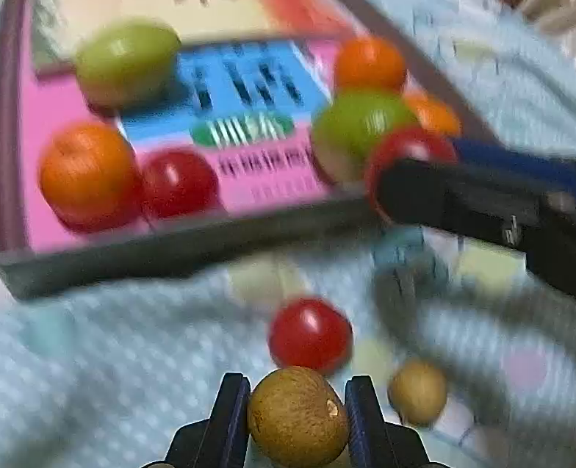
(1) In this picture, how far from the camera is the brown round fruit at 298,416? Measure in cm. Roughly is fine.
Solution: 11cm
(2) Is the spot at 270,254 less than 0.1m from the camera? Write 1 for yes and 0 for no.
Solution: 0
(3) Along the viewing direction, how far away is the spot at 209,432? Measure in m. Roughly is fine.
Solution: 0.09m
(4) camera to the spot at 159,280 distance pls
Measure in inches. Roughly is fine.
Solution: 6in
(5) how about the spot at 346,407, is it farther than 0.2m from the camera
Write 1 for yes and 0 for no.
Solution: 0
